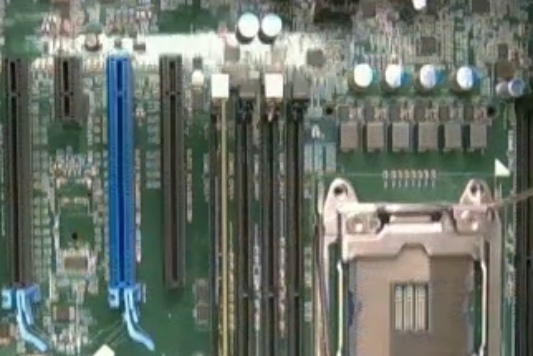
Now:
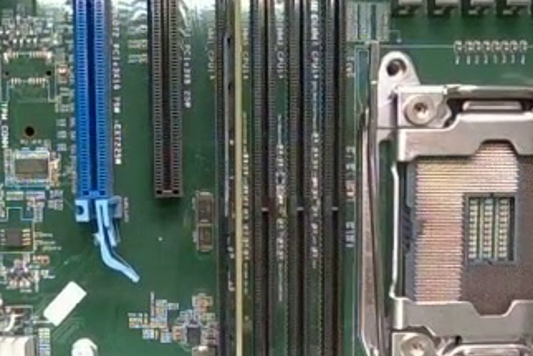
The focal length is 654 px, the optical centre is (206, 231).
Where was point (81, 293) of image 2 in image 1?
[111, 355]
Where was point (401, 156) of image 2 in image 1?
[344, 255]
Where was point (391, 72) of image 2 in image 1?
[337, 193]
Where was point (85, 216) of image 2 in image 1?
[116, 301]
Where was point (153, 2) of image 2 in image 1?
[165, 147]
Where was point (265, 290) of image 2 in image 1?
[246, 353]
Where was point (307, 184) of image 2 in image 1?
[276, 276]
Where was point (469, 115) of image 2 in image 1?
[393, 225]
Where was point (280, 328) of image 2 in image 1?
out of view
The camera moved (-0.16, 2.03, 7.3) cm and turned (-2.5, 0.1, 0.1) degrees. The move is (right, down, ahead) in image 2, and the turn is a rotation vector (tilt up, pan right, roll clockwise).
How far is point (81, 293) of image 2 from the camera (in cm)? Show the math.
Same point in image 1: (111, 355)
Lens distortion: small
With the camera's turn undone = (111, 355) rotated by (2.5, -0.1, -0.1) degrees = (111, 326)
Parallax in y = 326 - 293 = 33 px
Pixels from centre = 326 - 231 = 95 px
Depth = (focal length * move down - pixels from centre * move ahead) / parallax = (654 * 2.03 - 95 * 7.3) / 33 = (1327.62 - 693.5) / 33 = 634.12 / 33 = 19.2 cm
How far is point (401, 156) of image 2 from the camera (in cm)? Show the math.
Same point in image 1: (344, 255)
Lens distortion: small
With the camera's turn undone = (344, 255) rotated by (2.5, -0.1, -0.1) degrees = (343, 226)
Parallax in y = 226 - 156 = 70 px
Pixels from centre = 226 - 231 = -5 px
Depth = (focal length * move down - pixels from centre * move ahead) / parallax = (654 * 2.03 - (-5) * 7.3) / 70 = (1327.62 - (-36.5)) / 70 = 1364.12 / 70 = 19.5 cm
